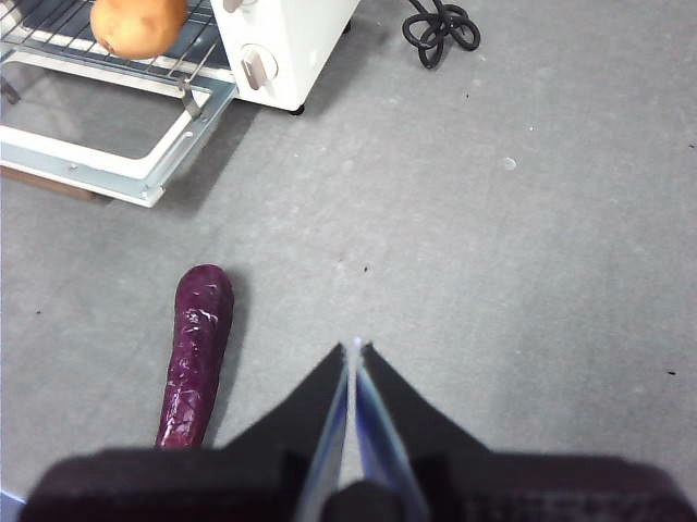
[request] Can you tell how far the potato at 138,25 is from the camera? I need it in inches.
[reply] Roughly 15.9 in.
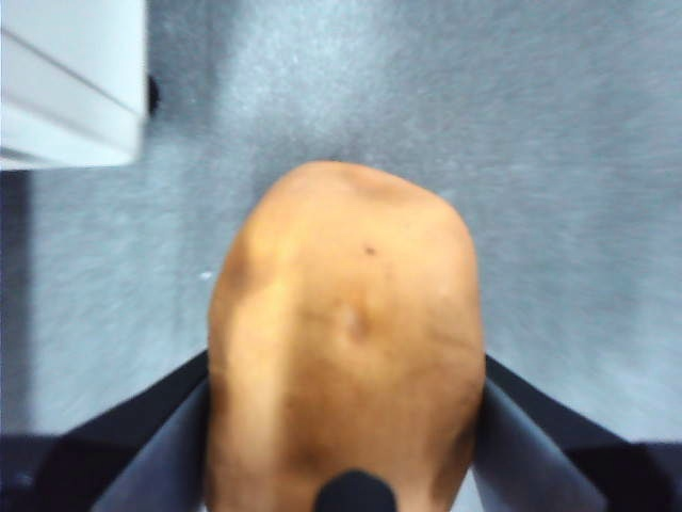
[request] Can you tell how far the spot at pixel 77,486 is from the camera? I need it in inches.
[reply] Roughly 2.4 in.
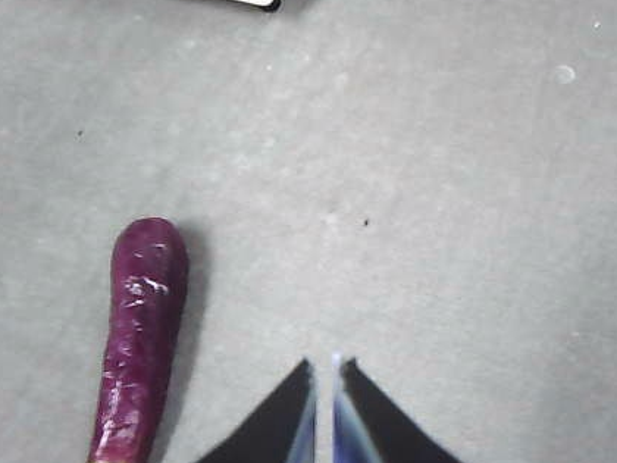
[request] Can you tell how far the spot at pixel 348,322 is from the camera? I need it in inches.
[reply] Roughly 15.2 in.
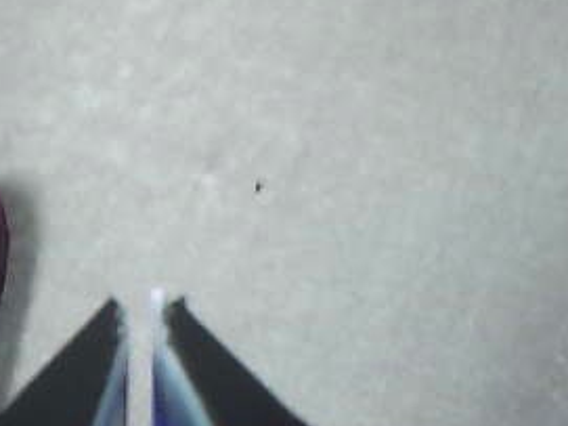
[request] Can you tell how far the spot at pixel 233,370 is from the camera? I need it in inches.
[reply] Roughly 4.3 in.
